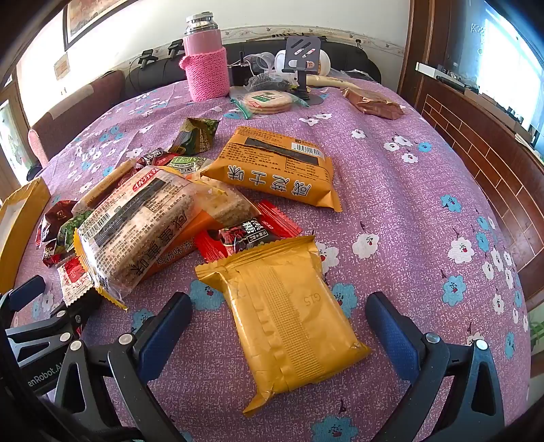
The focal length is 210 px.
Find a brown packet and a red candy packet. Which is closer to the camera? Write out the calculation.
Brown packet: pixel (369, 102), depth: about 24.6 cm
Red candy packet: pixel (272, 224), depth: about 13.7 cm
Comparison: 13.7 < 24.6
Closer: red candy packet
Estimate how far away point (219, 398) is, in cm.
7.9
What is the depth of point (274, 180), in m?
0.13
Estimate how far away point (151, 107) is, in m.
0.36
